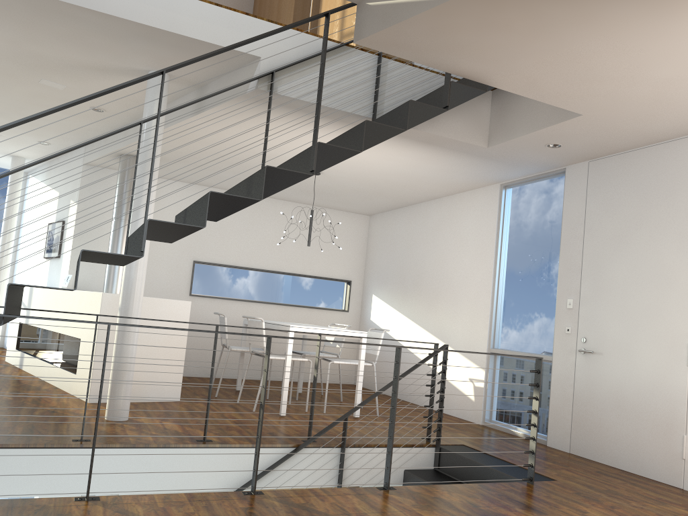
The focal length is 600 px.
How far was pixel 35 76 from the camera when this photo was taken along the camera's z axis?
176 inches

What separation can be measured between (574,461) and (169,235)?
3.06 meters

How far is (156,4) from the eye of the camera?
3.49 m

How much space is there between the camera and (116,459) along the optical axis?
3328 mm

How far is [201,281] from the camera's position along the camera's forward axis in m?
6.97

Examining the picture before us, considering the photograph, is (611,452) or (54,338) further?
(54,338)

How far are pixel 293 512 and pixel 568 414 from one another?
2.71m

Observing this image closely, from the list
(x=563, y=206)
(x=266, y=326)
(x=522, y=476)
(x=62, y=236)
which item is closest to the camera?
(x=522, y=476)

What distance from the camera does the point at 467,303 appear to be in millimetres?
5700

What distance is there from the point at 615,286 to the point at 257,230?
4250 millimetres

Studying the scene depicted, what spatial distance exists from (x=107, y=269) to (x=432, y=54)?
3953 millimetres

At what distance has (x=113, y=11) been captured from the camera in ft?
11.1

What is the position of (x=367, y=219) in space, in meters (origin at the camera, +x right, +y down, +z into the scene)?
(0.31, -0.71, 7.81)

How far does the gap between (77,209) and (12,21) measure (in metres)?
3.00

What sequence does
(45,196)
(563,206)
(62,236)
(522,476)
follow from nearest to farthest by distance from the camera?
(522,476) < (563,206) < (62,236) < (45,196)

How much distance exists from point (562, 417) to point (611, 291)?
1.02 meters

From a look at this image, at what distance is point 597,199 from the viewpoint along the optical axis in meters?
4.41

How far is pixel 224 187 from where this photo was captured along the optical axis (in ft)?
22.6

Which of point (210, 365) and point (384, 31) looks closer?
point (384, 31)

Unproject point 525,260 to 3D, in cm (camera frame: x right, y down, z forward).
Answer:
(157, -11, 515)

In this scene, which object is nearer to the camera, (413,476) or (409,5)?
(409,5)

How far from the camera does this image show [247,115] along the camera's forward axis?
4259mm

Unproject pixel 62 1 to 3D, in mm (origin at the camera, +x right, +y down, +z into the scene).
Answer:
(-1547, -1500, 3277)
